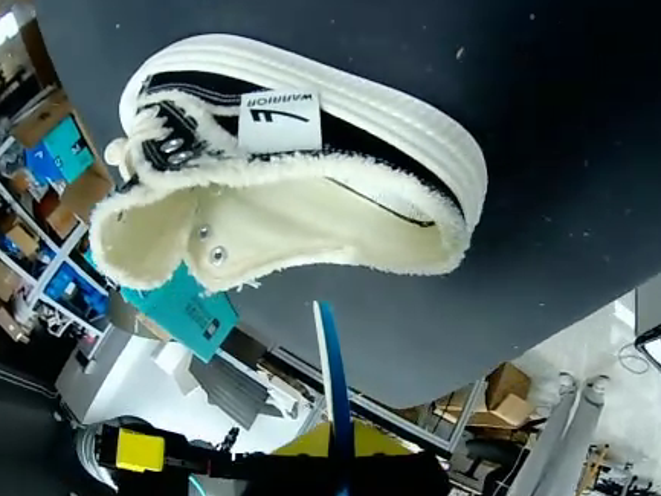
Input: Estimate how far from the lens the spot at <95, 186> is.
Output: approx. 129.0 cm
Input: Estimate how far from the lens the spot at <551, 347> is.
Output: approx. 129.9 cm
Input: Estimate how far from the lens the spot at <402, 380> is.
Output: approx. 46.7 cm
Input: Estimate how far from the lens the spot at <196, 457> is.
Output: approx. 23.0 cm
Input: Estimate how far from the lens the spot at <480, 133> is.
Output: approx. 13.3 cm
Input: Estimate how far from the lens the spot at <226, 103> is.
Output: approx. 14.2 cm
